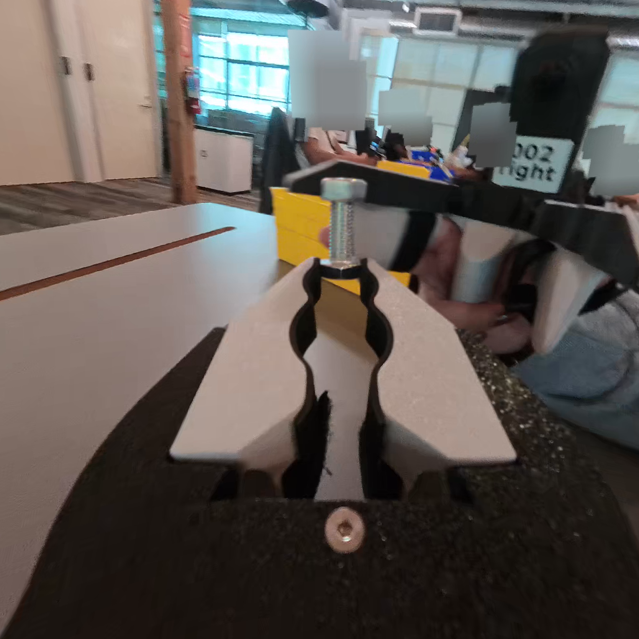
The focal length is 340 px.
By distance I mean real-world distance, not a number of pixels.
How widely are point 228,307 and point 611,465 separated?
34.7cm

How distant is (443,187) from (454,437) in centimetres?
13.7

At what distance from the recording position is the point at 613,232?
0.088 m

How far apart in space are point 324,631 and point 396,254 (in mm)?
161

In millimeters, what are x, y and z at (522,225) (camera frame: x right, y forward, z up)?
(105, 163, 49)

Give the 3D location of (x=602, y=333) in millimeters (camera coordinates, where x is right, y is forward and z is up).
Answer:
(201, 226, -9)

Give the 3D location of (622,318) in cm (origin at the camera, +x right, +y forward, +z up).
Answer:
(22.1, 23.1, 0.2)

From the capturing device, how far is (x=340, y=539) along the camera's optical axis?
0.056 metres

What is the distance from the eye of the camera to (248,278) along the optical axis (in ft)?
1.423

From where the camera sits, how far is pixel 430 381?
78 mm

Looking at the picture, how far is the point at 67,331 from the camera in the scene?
292 mm

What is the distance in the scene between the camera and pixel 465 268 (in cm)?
17.8

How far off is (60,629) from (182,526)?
0.015 m

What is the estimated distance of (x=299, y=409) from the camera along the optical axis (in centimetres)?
7.4

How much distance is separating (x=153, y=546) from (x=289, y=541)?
0.063ft

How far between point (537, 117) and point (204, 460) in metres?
0.231

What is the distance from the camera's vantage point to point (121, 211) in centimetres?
308.1

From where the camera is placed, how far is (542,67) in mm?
163
